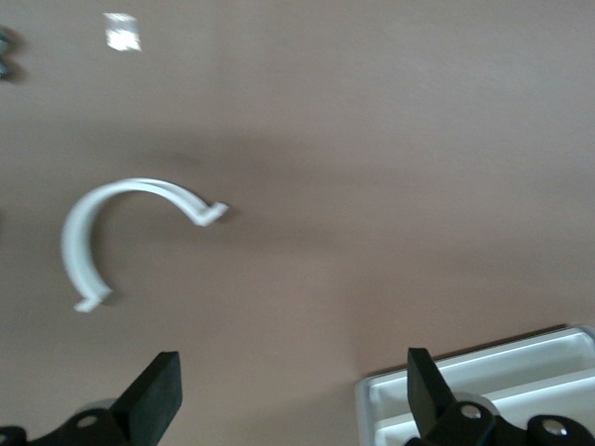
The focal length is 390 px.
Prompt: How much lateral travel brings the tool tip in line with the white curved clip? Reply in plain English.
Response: Estimate: 0.246 m to the left.

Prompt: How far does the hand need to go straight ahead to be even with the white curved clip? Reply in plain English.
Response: 0.248 m ahead.

